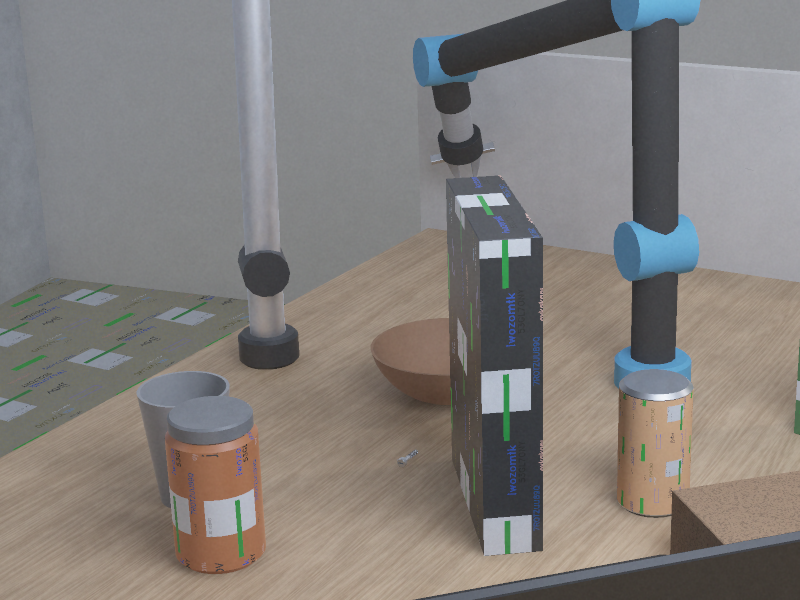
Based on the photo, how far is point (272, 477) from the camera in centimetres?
147.6

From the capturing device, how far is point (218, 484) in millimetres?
1269

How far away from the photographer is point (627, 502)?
1.379m

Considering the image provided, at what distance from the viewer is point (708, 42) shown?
3.735m

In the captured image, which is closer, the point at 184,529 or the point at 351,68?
the point at 184,529

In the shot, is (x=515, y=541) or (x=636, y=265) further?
(x=636, y=265)

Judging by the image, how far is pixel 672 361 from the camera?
5.343 feet

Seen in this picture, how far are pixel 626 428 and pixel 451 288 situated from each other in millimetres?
207

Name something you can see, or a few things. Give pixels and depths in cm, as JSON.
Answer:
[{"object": "can", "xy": [653, 440], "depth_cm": 134.4}]

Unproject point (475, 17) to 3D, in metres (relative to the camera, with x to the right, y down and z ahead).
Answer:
(0.197, -0.736, 3.945)

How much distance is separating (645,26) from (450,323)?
0.364 meters

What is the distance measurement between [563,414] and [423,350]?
197 mm

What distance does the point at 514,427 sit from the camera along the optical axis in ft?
4.197

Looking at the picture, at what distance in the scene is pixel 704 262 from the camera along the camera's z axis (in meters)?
2.017

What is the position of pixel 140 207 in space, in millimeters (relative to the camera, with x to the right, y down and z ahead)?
(-780, -278, 4548)

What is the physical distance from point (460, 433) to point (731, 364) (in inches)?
16.95

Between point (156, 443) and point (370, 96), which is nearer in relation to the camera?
point (156, 443)

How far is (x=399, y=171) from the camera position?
4.177 meters
